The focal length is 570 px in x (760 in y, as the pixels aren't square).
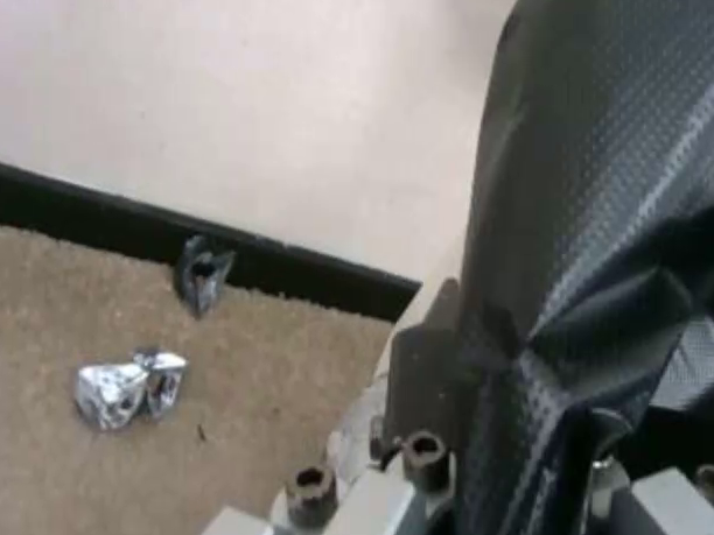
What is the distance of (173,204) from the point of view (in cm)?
58.2

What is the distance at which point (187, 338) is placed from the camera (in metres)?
0.59

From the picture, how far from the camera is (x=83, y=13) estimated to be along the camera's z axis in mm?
468

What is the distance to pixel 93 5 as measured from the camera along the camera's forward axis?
1.522ft

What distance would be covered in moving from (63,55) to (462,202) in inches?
14.09

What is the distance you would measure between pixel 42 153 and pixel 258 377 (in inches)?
9.57

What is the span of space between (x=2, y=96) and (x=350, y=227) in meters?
0.31

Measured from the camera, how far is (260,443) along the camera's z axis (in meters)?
0.55

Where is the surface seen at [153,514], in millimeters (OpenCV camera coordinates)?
(-170, 157, 490)

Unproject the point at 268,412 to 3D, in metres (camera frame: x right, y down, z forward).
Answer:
(-0.086, 0.109, 0.574)

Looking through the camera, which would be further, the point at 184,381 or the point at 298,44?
the point at 184,381

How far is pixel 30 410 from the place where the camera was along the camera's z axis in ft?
1.66

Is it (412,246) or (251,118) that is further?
(412,246)

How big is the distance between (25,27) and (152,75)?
90 millimetres

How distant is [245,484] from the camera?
52.8cm

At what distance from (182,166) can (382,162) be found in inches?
7.26

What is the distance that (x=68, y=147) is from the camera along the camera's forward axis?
542 millimetres

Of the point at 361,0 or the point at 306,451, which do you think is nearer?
the point at 361,0

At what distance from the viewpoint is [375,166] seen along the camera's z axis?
55.2cm

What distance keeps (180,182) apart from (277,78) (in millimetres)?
133

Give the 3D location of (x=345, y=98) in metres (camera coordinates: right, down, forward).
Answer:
(-0.008, -0.110, 0.509)
